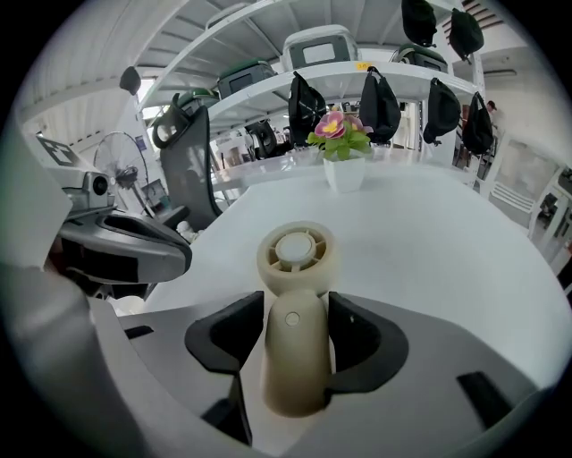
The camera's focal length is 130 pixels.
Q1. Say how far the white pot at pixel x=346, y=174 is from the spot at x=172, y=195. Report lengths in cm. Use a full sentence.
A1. Measured point to point, the white pot at pixel x=346, y=174 and the spot at x=172, y=195 are 86.0 cm apart.

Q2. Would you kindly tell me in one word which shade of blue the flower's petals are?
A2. Pink

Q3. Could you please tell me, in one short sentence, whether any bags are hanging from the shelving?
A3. Yes, several black bags are hanging from the shelving.

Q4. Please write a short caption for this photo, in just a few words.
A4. Gripper at work on a white table

